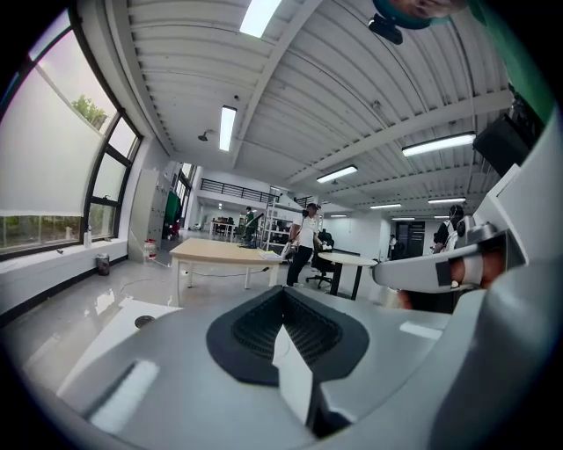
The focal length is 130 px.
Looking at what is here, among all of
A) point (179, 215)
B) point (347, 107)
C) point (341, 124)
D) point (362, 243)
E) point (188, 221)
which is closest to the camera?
point (347, 107)

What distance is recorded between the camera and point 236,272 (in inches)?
104.92

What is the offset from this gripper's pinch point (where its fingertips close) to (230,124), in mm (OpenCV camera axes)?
(-728, -1518, 1536)

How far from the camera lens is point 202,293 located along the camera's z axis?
61.76 inches

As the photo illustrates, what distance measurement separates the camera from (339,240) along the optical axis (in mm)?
5399

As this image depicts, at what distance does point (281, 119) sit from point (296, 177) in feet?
7.214

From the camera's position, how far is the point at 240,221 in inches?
195.94

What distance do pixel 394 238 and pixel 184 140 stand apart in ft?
27.499

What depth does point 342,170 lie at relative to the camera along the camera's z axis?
8.515ft

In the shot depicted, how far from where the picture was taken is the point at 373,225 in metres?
4.867

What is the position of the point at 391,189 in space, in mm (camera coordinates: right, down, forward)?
(3689, -1081, 3506)

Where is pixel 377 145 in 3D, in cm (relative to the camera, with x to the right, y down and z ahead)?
(164.8, -128.9, 172.7)

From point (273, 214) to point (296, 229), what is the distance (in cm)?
185.5

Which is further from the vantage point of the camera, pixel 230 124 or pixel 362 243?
pixel 362 243

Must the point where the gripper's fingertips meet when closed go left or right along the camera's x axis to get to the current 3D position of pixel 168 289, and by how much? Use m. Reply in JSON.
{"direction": "left", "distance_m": 1.532}

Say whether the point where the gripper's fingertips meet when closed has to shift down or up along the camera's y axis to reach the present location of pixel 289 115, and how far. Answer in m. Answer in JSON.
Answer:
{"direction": "up", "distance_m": 1.765}

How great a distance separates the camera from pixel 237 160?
138.63 inches

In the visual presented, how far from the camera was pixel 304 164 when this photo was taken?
10.596ft

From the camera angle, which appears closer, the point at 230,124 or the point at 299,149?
the point at 230,124

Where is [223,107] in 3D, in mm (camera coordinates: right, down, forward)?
(-717, -1492, 1322)

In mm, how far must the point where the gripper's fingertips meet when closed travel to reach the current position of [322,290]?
2676

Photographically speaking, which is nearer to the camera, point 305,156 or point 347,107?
point 347,107

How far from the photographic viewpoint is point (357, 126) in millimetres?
1678

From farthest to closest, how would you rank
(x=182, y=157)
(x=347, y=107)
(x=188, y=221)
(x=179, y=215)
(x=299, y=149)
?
1. (x=188, y=221)
2. (x=179, y=215)
3. (x=182, y=157)
4. (x=299, y=149)
5. (x=347, y=107)

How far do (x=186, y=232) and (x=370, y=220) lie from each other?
7.404 meters

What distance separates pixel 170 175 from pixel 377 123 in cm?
527.9

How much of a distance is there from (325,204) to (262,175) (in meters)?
2.795
